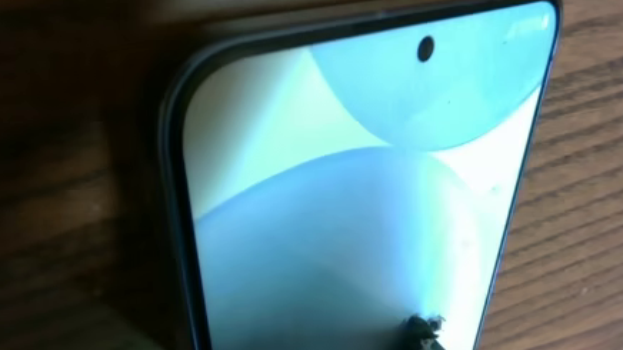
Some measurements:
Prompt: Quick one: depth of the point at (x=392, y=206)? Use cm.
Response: Looks like 8.1 cm.

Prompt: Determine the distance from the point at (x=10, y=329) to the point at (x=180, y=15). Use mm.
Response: Around 59 mm.

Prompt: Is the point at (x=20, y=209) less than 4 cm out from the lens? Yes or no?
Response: no

